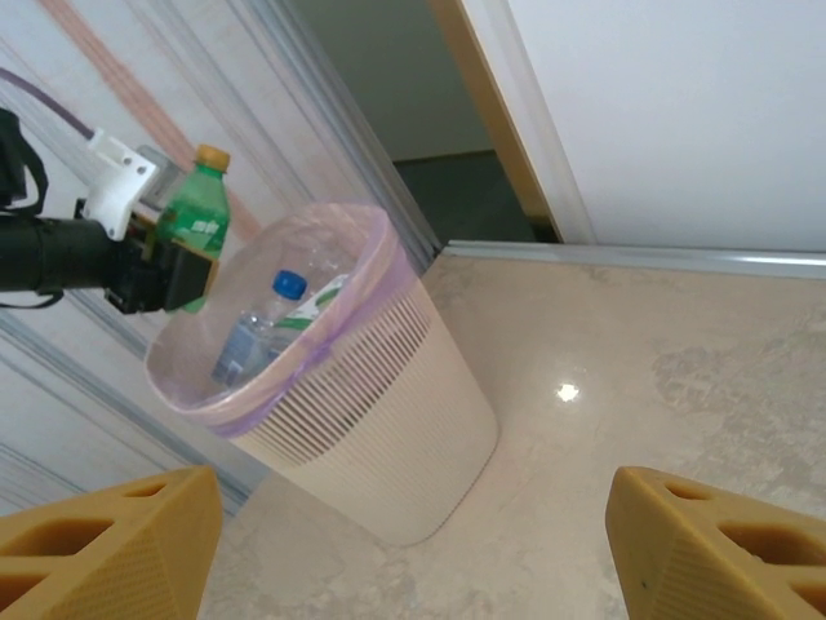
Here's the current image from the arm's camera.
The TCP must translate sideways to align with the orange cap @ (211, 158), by 18.1 centimeters left.
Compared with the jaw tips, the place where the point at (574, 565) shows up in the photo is lower.
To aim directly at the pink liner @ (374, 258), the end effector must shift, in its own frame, down.
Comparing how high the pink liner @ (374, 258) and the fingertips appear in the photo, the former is higher.
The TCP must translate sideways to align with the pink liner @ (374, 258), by 3.3 centimeters left.
